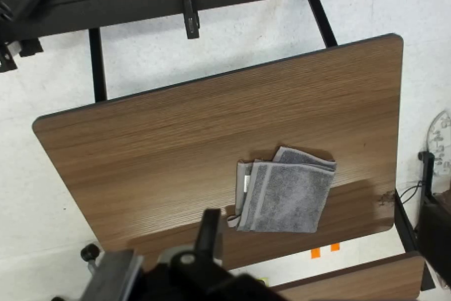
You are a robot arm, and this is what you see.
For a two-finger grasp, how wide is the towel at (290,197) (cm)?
About 19.3 cm.
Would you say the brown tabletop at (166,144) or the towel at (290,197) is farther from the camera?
The towel is deeper.
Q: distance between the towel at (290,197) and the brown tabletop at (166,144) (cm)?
I get 27.1 cm.
